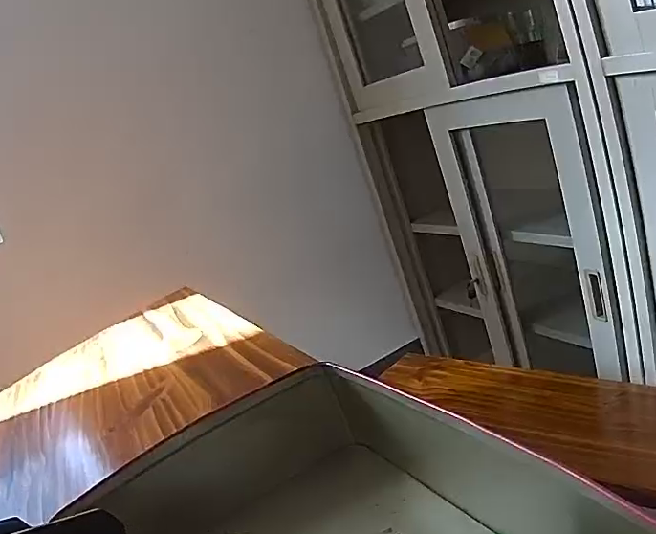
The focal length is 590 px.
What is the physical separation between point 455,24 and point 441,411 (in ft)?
3.791

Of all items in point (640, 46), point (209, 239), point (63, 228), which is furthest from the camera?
point (209, 239)

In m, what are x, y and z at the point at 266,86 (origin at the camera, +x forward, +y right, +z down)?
(1.520, -0.178, -0.480)

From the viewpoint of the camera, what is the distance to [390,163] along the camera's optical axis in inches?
64.38

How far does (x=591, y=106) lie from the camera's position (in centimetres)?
87.1

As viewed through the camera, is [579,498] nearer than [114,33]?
Yes

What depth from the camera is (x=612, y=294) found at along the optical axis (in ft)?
3.269

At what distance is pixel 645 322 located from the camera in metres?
0.939

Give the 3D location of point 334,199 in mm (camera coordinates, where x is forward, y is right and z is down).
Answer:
(1616, 13, -184)

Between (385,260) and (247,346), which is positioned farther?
(385,260)

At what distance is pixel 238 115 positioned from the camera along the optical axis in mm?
1500

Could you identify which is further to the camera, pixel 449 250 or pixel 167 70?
pixel 449 250

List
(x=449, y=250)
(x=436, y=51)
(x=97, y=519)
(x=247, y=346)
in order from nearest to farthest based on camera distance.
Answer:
(x=97, y=519) < (x=247, y=346) < (x=436, y=51) < (x=449, y=250)

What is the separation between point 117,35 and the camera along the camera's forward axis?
1.365 m

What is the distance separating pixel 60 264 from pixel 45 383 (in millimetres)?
661

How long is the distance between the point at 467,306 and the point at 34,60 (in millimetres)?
1328

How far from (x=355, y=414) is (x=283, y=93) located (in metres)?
1.358

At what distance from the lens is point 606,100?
0.835 m

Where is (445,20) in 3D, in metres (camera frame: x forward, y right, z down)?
(1.164, 0.218, -0.531)

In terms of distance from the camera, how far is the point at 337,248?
64.15 inches

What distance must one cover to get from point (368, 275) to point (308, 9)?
78.0cm

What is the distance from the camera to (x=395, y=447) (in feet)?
0.909

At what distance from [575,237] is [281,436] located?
0.886 m
